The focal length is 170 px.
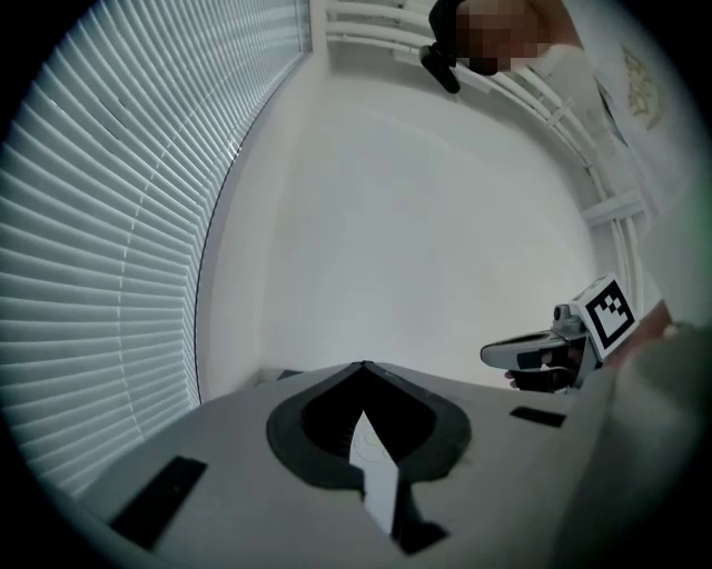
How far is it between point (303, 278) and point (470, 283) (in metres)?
0.713

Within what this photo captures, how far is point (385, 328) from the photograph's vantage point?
2.024 feet

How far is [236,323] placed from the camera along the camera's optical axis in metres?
0.444

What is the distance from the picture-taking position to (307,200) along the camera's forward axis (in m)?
0.672

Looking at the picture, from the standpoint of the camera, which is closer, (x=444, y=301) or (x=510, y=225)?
(x=444, y=301)

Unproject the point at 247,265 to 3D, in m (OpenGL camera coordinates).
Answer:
(-0.365, 0.064, -0.495)

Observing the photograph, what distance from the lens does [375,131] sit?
2.544 feet

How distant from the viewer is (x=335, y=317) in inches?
23.98

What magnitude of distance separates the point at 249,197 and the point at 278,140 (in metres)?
0.349

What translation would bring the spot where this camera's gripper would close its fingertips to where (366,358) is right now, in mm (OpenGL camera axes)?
(24, -224, -484)

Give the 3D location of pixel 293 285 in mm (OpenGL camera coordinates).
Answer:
(-246, -3, -614)

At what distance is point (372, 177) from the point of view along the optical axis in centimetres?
71.7

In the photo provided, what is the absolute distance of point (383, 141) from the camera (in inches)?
30.08

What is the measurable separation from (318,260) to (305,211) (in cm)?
23.0

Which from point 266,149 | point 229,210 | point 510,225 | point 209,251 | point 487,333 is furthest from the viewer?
point 510,225

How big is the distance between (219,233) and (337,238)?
1.353 feet

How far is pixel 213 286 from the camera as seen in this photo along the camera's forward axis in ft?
1.154

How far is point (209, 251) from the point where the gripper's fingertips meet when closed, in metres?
0.457

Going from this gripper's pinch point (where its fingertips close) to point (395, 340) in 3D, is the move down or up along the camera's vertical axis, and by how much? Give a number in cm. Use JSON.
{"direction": "down", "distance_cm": 16.2}

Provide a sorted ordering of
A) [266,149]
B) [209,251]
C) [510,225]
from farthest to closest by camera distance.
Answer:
[510,225], [266,149], [209,251]

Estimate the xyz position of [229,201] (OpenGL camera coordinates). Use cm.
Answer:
(-36.2, 23.4, -37.9)

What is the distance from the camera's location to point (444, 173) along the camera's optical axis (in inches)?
30.04

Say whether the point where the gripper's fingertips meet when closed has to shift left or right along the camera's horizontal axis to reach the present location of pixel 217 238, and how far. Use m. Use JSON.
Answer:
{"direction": "left", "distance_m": 0.374}

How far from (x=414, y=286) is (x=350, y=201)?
450 millimetres

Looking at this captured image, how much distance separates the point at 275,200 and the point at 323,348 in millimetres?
638

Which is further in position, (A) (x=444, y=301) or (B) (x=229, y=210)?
(A) (x=444, y=301)

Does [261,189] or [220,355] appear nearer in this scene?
[220,355]
